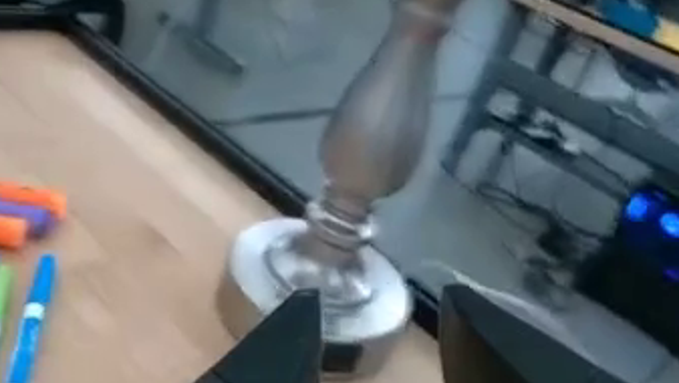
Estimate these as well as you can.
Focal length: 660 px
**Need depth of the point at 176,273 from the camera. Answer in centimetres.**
around 44.3 cm

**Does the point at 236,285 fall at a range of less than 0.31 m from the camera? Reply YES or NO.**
NO

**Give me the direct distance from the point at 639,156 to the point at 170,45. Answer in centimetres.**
around 222.0 cm

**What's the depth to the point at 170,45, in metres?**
around 3.250 m

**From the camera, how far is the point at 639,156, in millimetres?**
around 2684 mm

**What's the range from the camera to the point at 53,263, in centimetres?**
around 39.8 cm

